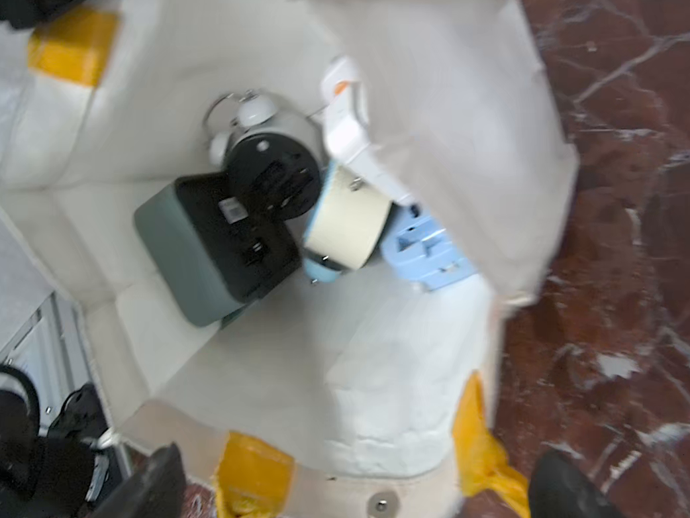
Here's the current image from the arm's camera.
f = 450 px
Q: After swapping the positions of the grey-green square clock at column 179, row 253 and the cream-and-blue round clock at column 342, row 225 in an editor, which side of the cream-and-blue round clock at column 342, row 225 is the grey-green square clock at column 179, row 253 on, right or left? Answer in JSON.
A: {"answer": "right"}
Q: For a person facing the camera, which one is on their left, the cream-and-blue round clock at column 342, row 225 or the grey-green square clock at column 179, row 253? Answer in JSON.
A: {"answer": "the cream-and-blue round clock"}
